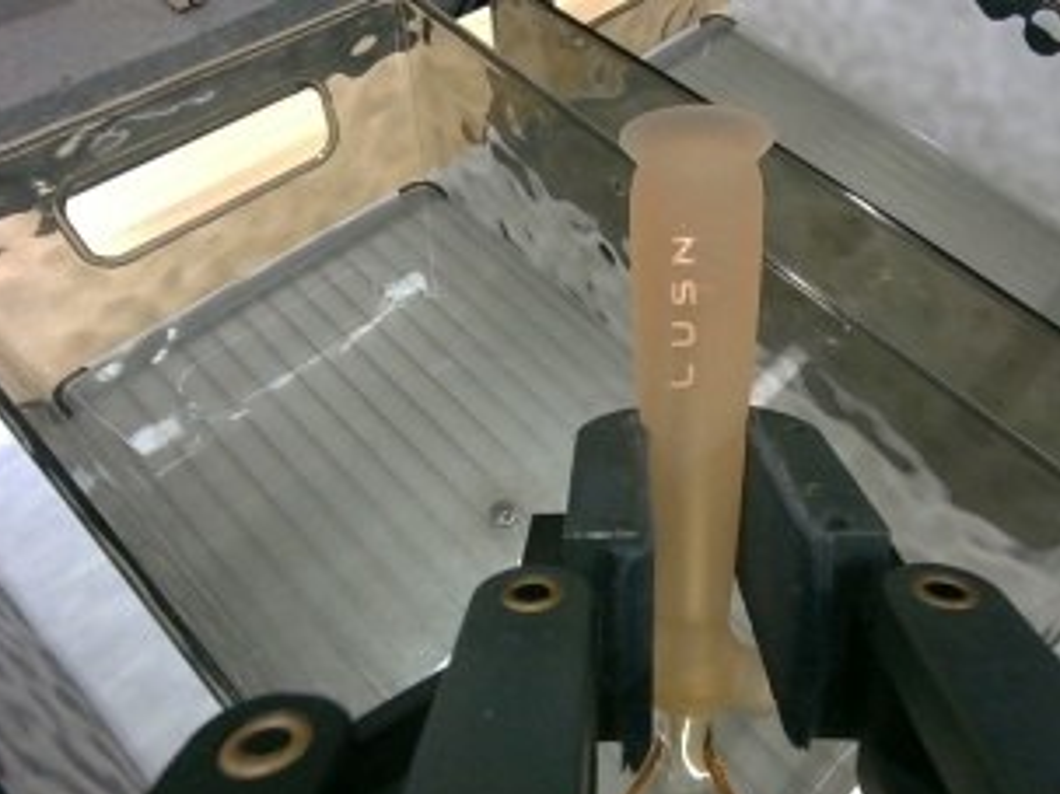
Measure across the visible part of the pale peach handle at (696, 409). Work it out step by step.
Real size ~ 7.0 cm
Edges: (696, 106), (696, 715)
Apparent size = 715 - 106 = 609 px
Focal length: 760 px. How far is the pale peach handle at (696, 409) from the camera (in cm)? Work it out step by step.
Distance from the camera = focal length * real size / apparent size = 760 * 7.0 / 609 = 8.7 cm
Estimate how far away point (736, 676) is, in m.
0.09
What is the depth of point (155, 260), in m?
0.23
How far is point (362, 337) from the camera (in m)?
0.26
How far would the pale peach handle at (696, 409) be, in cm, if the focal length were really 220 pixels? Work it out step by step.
Distance from the camera = focal length * real size / apparent size = 220 * 7.0 / 609 = 2.5 cm
